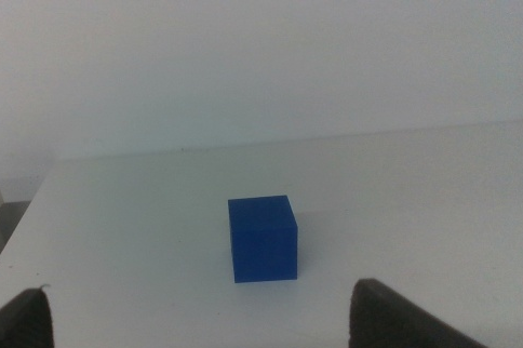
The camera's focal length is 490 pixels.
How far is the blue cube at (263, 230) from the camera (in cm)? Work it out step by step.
Physical span ~ 6.8 cm
Edge pixels: (261, 196), (267, 280)
Span in pixels = sqrt((267 - 261)**2 + (280 - 196)**2) = 84 px
Distance from the camera = focal length * physical span / span in pixels = 490 * 6.8 / 84 = 39.7 cm
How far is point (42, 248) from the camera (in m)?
0.480
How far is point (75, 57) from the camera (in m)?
0.581
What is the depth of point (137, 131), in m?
0.626
